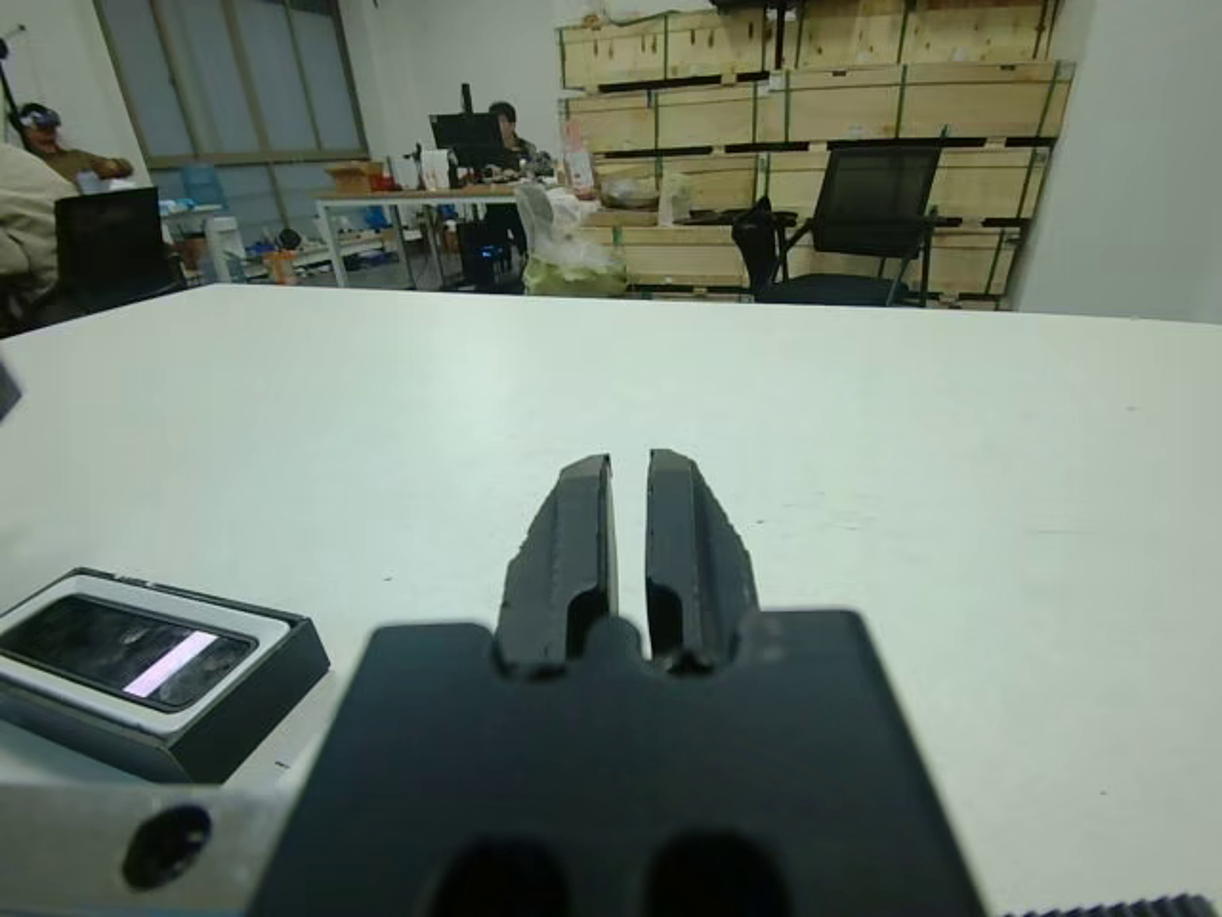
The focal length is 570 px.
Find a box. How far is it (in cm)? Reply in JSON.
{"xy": [210, 719], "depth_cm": 14.6}
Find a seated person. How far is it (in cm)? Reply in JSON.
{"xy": [29, 201], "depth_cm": 157.8}
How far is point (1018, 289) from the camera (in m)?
2.201
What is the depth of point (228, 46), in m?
3.660
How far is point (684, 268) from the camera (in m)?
2.448
